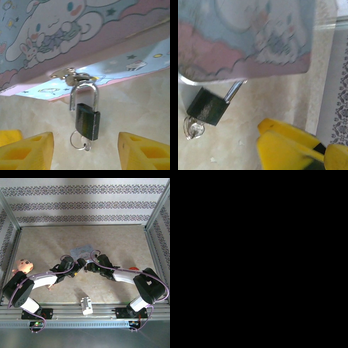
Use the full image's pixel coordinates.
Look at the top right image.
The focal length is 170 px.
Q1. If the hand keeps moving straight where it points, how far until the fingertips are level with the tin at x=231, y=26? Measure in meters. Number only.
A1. 0.023

